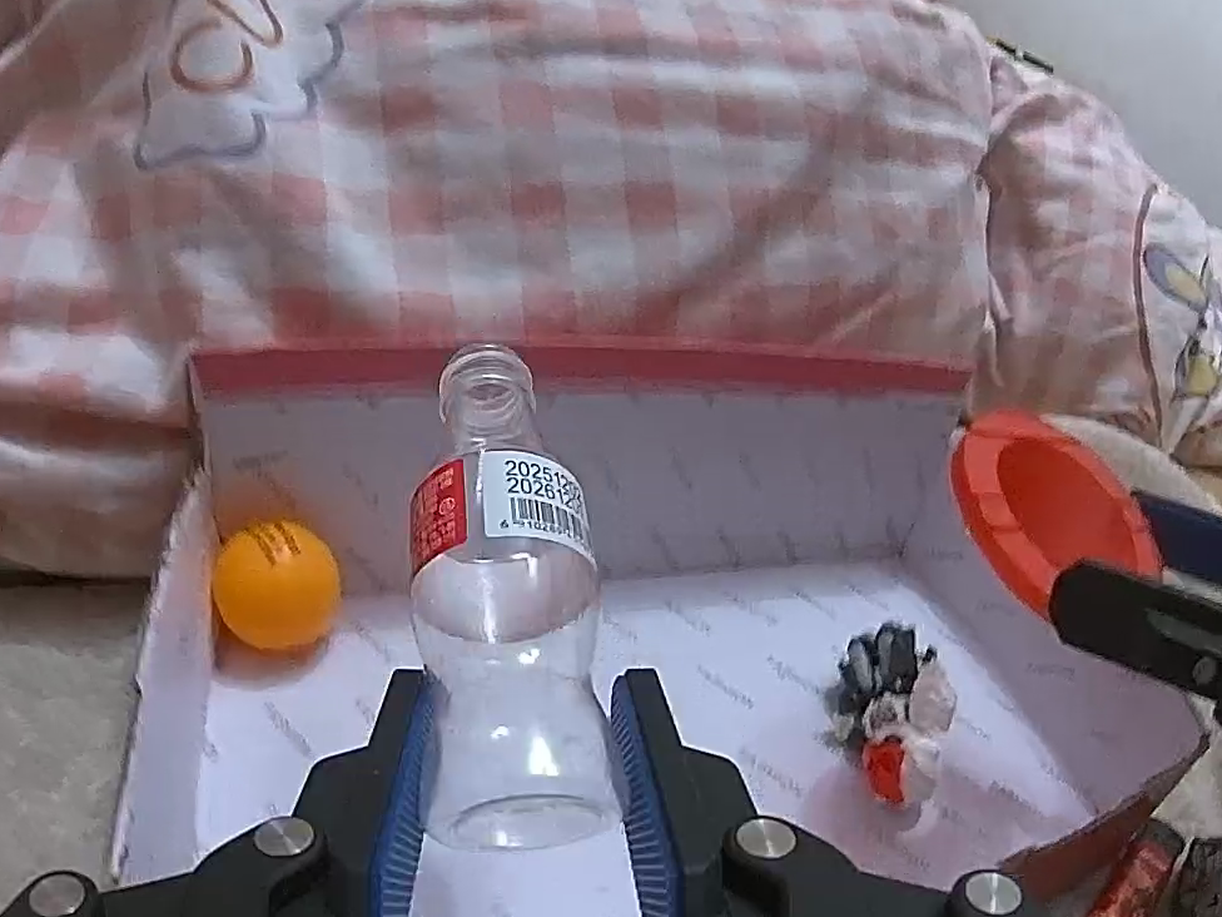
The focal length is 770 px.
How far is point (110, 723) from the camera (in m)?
0.196
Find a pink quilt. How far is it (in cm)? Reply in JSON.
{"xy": [312, 129], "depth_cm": 21.1}
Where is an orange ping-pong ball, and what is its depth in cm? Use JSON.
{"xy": [277, 588], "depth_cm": 21.2}
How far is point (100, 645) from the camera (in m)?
0.218
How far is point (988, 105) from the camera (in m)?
0.306
